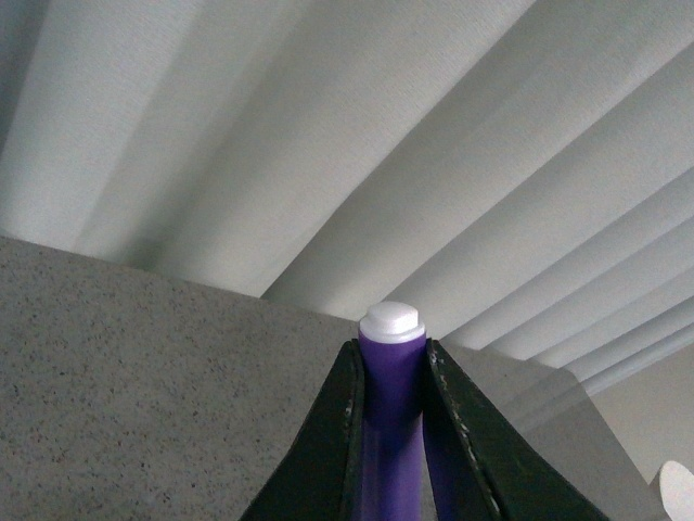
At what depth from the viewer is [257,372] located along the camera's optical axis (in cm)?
36.6

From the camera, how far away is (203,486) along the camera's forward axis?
276 millimetres

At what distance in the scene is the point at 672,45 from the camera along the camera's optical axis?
0.313 meters

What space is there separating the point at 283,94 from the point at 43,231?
0.195 metres

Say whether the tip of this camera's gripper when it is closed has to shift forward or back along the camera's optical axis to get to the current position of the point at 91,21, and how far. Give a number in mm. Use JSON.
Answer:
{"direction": "forward", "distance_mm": 118}

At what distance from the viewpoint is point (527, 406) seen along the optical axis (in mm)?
677

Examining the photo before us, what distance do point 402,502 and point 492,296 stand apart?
493 mm

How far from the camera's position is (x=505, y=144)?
37.4 cm

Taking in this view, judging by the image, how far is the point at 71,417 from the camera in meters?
0.251

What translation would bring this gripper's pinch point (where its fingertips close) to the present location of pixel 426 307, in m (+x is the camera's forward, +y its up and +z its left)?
(0.460, -0.032, -0.095)

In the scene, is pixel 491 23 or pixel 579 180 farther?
pixel 579 180

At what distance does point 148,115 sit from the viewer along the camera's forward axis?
0.843 ft

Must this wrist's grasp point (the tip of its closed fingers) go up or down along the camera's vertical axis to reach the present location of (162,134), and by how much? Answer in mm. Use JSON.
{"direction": "up", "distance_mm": 107}

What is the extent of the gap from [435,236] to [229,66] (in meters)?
0.248

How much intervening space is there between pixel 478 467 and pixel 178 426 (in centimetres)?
27.6

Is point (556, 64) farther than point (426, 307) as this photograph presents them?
No

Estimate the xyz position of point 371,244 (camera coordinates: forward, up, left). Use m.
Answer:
(0.442, 0.023, -0.025)

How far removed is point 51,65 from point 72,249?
0.136 meters

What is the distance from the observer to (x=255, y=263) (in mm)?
395

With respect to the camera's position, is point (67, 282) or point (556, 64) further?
point (556, 64)

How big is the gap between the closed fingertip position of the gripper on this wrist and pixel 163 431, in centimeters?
23.8

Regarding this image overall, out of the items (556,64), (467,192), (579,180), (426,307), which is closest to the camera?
(556,64)

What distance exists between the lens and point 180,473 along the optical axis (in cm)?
27.1

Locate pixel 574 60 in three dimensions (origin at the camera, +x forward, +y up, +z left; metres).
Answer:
(0.330, 0.159, -0.175)

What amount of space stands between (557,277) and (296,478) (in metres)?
0.594

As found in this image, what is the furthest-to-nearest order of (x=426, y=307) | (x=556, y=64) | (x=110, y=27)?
(x=426, y=307) → (x=556, y=64) → (x=110, y=27)

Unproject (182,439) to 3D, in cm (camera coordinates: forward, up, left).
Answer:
(28.7, -11.5, 11.0)
